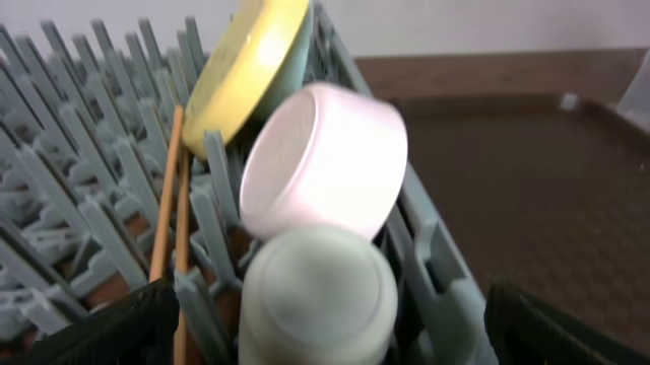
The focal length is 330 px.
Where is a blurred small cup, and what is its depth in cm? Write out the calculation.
Position in the image: (315, 294)
Opposite edges: (242, 295), (396, 295)
Apparent size = 396 - 242 = 154 px
Real size: about 5.6 cm
Depth = focal length * real size / apparent size = 330 * 5.6 / 154 = 12.0 cm
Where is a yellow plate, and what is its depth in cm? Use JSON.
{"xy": [245, 70], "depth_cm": 21.0}
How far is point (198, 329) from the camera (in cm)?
14.8
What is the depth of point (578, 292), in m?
0.230
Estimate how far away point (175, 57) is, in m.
0.326
